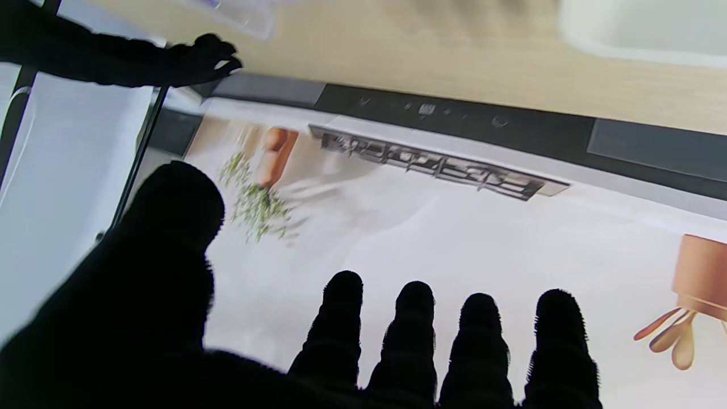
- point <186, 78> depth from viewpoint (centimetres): 27
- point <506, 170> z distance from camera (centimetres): 49
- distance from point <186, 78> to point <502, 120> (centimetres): 45
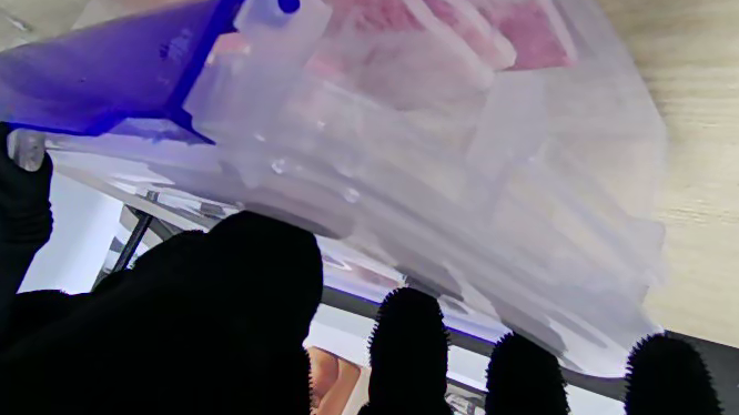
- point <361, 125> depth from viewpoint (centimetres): 9
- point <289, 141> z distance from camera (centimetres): 9
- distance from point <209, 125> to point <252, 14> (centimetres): 2
